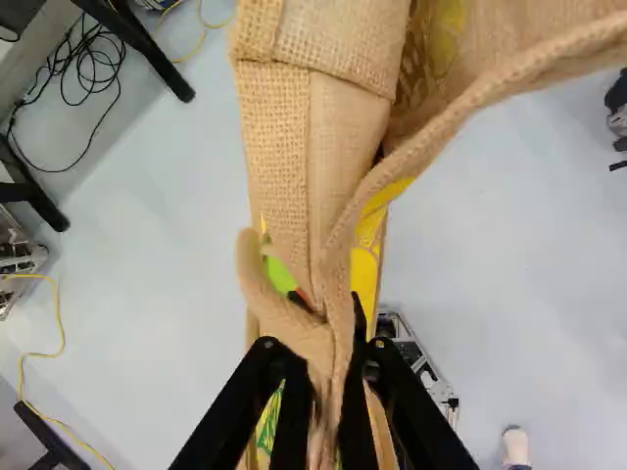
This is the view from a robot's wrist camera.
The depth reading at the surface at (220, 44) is 0.96 m.
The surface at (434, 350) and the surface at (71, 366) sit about 1.89 m from each other.
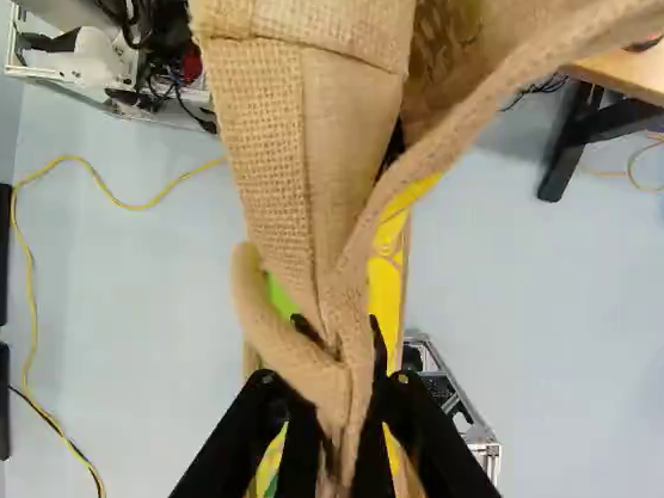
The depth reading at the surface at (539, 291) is 1.01 m.
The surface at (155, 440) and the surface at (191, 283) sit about 0.71 m from each other.
